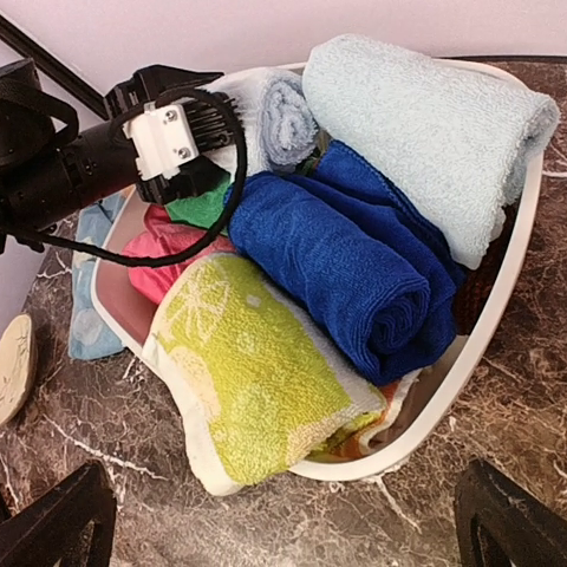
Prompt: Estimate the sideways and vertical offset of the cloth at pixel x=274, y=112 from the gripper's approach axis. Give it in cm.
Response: left 0.6; up 8.1

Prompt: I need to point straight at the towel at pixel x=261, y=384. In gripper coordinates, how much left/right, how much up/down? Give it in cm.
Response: left 1.0; down 3.0

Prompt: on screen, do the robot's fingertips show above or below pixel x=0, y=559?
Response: above

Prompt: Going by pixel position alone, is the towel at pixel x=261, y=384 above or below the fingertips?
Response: above

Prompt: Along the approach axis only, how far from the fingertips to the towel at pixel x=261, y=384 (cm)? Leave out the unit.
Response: 7.9

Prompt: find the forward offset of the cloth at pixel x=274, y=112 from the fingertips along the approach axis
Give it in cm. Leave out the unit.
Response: 19.8

